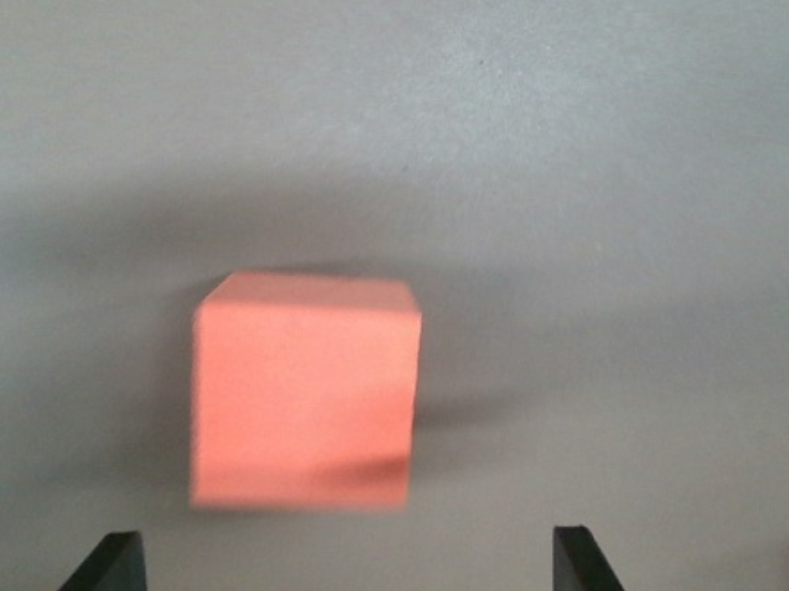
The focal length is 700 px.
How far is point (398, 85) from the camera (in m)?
0.242
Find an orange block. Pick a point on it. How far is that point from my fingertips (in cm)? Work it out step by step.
Where the fingertips would meet: at (351, 538), depth ≈ 16.4 cm
Orange block: at (303, 355), depth ≈ 19.8 cm
Ahead = object depth - fingertip depth = 19.8 - 16.4 = 3.4 cm
Right of the fingertips ≈ -1.6 cm
Down from the fingertips ≈ -4.0 cm
Total distance = √(ahead² + right² + down²) = √(3.4² + (-1.6)² + (-4.0)²) = 5.5 cm
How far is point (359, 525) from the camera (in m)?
0.270
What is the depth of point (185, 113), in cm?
23.8
